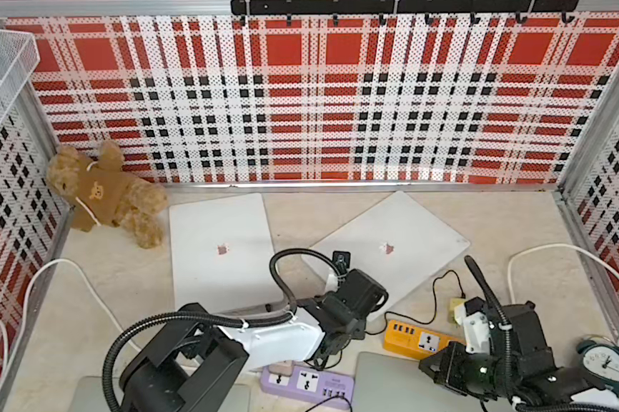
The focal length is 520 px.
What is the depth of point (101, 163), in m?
1.119
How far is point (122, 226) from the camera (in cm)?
113.3
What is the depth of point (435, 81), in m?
1.080
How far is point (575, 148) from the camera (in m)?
1.189
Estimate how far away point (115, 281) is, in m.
1.075
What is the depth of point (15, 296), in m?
1.046
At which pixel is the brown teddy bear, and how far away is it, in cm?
(99, 189), 111.7 cm
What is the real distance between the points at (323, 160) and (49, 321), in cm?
69.1
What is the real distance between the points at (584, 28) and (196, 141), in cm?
81.3
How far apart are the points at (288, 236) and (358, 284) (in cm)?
42.1
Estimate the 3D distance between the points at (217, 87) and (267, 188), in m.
0.314
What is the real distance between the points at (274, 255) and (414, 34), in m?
0.511
